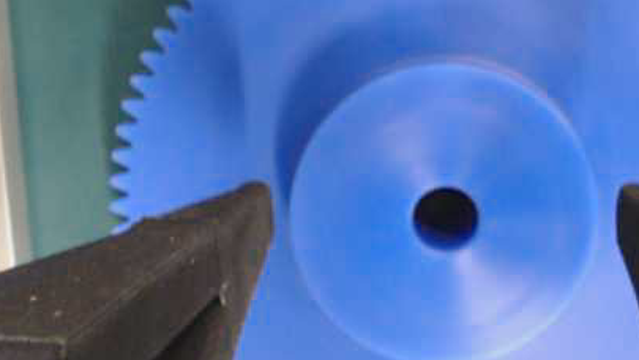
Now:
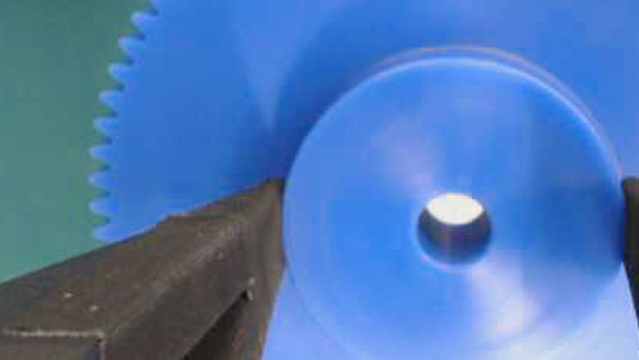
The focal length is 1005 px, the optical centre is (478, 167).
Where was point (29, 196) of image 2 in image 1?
out of view
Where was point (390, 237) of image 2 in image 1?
moved
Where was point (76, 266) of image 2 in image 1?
on the gripper
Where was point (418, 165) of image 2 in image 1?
moved
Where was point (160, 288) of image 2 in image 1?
on the gripper
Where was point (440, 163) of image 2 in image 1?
moved
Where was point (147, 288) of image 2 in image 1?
on the gripper
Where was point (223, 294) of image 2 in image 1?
on the gripper
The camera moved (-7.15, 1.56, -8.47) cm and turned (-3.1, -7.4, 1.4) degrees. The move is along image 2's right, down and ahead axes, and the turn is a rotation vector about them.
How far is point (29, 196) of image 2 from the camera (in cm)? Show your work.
Same point in image 1: out of view, so can't triangulate
Depth by eye ≈ 28.9 cm
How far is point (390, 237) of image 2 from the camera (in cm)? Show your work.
Same point in image 1: it moved, so can't triangulate
Depth by eye ≈ 15.5 cm
